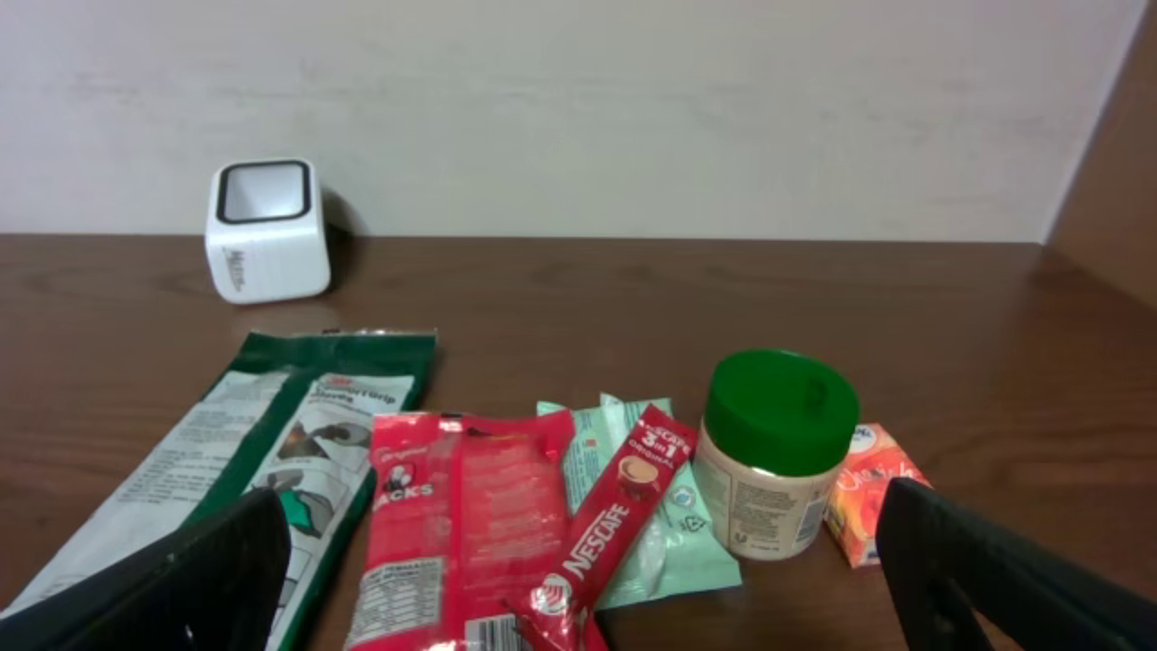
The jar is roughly 0.06m across.
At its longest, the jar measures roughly 0.10m.
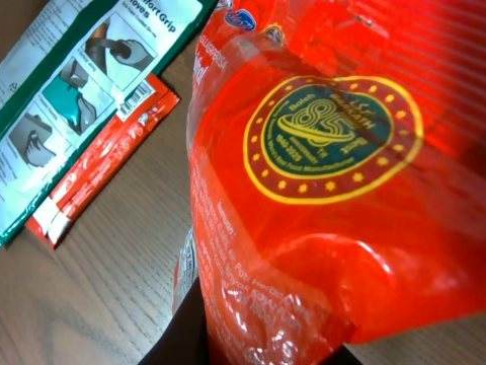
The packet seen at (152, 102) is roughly 0.03m across.
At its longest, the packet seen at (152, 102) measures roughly 0.15m.
